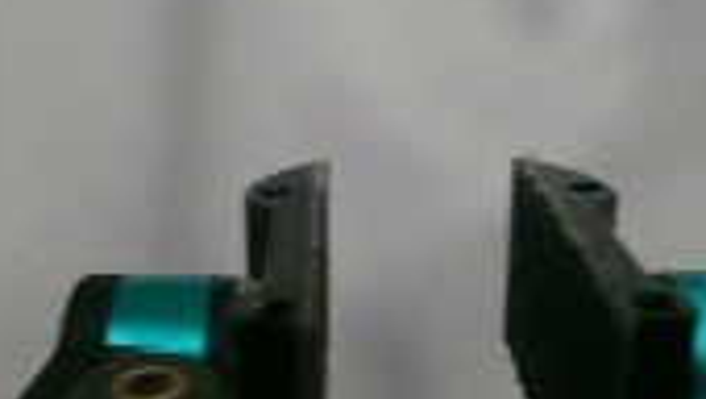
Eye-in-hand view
- Depth reading at the spot at (525, 226) in centimetres? Just the number.
= 10.5
- Depth reading at the spot at (454, 189) in centimetres? Just the number.
= 17.2
- Depth reading at the spot at (375, 172) in centimetres? Just the number.
= 17.5
- Depth reading at the spot at (39, 334) in centimetres? Just the number.
= 16.1
- Depth reading at the spot at (147, 330) in centimetres? Just the number.
= 7.8
- Depth reading at the spot at (176, 81) in centimetres? Just the number.
= 19.2
